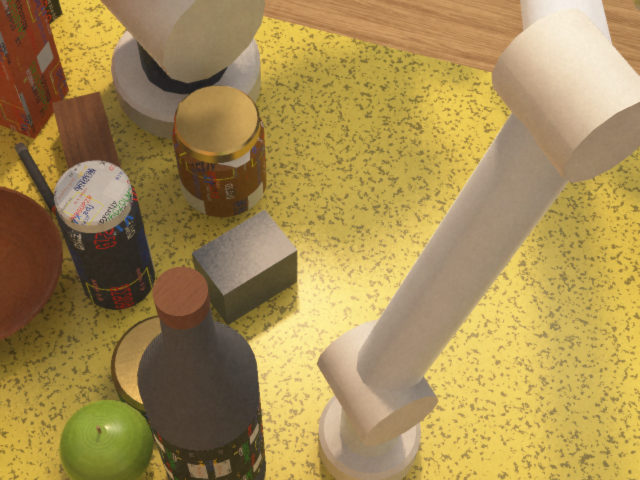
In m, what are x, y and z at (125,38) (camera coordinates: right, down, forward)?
(-0.179, -0.186, 1.031)

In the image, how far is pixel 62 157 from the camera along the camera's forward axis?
1007 mm

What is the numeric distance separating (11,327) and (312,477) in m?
0.271

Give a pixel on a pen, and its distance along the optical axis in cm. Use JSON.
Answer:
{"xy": [36, 176], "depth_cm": 98.6}

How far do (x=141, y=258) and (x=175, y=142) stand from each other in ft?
0.339

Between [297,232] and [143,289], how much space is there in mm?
144

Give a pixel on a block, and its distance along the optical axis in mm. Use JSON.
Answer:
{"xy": [247, 266], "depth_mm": 892}

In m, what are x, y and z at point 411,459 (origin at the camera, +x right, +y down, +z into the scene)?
(0.069, 0.165, 0.840)

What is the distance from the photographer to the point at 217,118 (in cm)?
90.9

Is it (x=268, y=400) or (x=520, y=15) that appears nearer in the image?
(x=268, y=400)

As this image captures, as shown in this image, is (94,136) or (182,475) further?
(94,136)

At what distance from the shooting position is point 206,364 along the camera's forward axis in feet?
2.155

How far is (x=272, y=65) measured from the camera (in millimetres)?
1062

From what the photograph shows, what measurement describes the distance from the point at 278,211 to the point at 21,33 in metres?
0.262

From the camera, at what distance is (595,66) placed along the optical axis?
0.538 meters

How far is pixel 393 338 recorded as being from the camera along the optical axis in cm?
70.2

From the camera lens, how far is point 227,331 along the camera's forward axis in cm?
68.9

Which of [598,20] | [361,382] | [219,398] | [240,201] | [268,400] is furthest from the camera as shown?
[240,201]

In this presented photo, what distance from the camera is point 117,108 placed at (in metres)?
1.035
